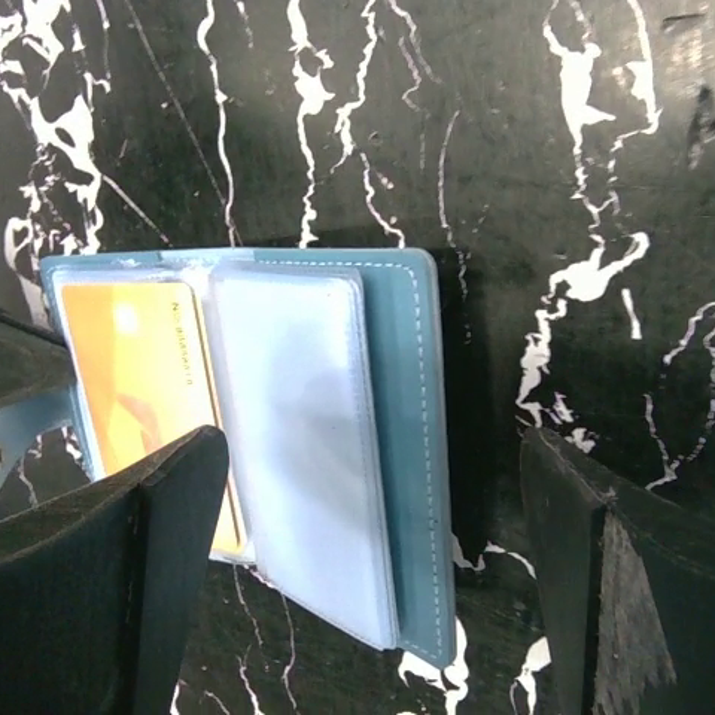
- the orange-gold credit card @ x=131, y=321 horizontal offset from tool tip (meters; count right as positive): -0.072
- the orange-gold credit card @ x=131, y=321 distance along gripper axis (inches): 2.0
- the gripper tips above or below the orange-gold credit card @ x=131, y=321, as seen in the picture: below
